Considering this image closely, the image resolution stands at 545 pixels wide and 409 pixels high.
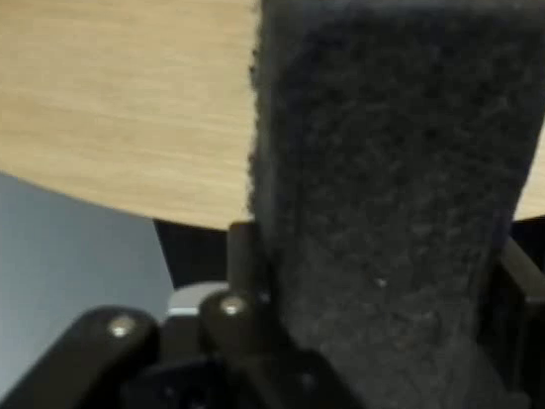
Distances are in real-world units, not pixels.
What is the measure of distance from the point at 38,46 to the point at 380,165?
243 millimetres

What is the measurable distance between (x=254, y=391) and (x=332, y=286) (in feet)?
0.172

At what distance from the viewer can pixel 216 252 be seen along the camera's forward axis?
1.318m

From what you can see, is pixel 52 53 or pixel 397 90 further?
pixel 52 53

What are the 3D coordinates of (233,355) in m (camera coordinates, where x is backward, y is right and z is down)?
(-0.109, -0.006, 0.022)

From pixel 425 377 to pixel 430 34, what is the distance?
7.9cm

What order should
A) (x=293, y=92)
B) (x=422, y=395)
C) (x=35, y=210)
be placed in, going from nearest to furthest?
(x=293, y=92) → (x=422, y=395) → (x=35, y=210)

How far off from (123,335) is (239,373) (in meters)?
0.022

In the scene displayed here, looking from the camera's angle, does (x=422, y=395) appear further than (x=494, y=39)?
Yes

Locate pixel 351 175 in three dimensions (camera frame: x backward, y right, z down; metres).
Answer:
(-0.132, 0.014, -0.005)

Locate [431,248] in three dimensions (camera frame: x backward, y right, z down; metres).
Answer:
(-0.142, 0.030, 0.008)

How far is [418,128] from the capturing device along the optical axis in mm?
127

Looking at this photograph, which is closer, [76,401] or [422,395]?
[76,401]

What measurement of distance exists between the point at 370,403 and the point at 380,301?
29 mm

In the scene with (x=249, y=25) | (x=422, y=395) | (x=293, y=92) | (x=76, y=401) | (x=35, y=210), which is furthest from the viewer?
(x=35, y=210)

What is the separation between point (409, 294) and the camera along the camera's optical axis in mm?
148

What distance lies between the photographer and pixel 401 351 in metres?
0.156

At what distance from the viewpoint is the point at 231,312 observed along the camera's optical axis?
0.122m

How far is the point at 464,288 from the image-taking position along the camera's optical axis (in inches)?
5.85

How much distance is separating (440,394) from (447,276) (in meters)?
0.033

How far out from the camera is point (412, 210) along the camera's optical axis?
13.7cm

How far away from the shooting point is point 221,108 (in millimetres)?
333

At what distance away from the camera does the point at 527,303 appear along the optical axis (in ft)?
0.442
